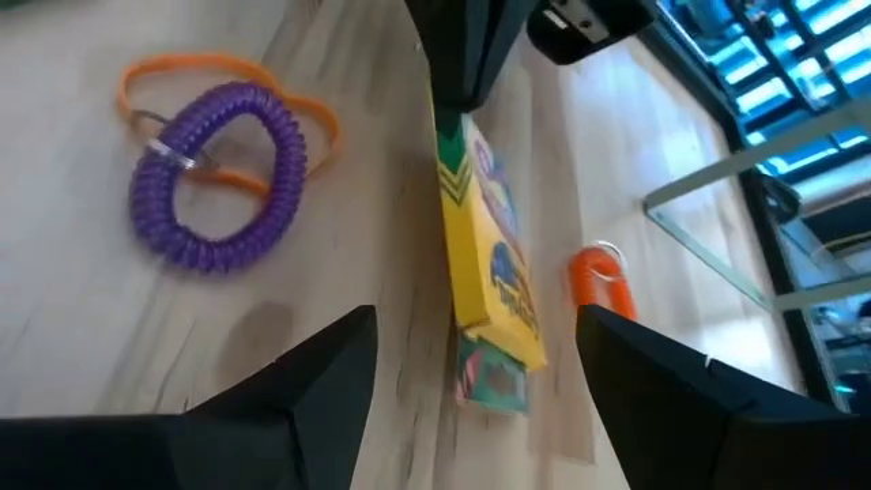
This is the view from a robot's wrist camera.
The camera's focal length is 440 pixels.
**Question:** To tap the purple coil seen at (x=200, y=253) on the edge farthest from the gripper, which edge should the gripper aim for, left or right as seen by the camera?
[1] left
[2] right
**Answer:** 1

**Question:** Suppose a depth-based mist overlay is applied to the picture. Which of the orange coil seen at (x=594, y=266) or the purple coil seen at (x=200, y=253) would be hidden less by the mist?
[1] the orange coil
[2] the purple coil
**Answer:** 2

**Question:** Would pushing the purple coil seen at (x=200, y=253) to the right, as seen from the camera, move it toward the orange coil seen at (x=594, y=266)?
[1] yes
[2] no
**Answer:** 1

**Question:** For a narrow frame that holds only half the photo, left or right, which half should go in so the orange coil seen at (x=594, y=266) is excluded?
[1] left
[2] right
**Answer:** 1

